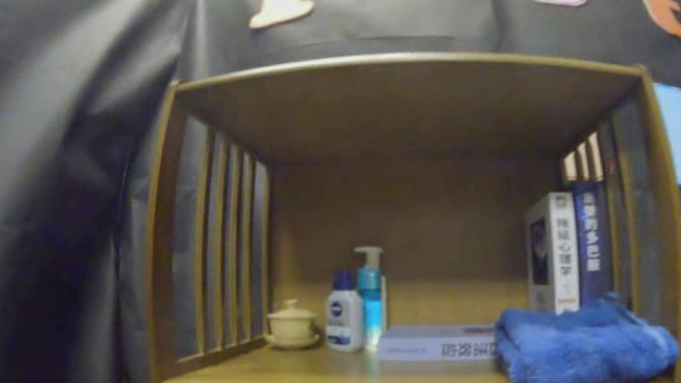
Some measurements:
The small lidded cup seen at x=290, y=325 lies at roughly 60.8 cm from the camera.
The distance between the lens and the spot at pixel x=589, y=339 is 29.9 cm.
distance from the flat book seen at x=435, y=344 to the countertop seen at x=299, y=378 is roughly 19.1 cm
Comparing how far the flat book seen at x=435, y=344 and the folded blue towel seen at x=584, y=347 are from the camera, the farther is the flat book.
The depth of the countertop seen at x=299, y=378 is 41.3 cm.
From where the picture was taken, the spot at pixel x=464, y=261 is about 67.9 cm away.
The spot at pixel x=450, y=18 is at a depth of 94.5 cm.
